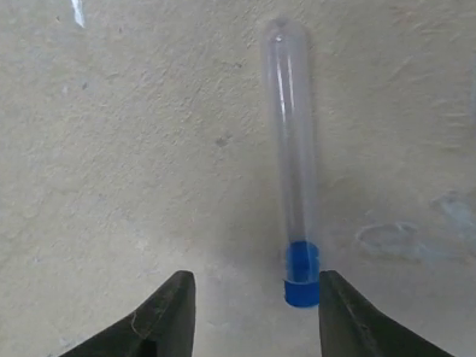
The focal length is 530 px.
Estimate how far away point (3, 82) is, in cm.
14.7
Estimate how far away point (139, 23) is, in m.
0.142
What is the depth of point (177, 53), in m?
0.145
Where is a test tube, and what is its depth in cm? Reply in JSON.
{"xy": [284, 40], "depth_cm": 14.5}
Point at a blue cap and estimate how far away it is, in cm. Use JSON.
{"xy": [303, 251], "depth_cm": 16.7}
